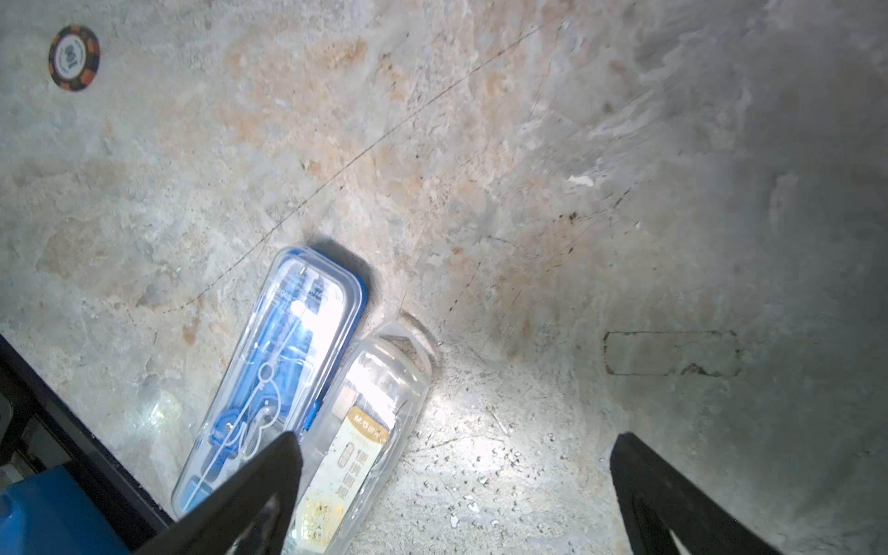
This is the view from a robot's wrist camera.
Tell me the horizontal and vertical moves to align the end effector with the blue-rimmed compass case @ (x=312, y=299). Tell me briefly.
The move is 7.1 centimeters left and 0.7 centimeters up.

Tell me the along-axis distance from the gripper's tips to the blue-rimmed compass case. Tell me briefly.
Looks like 7.2 centimeters.

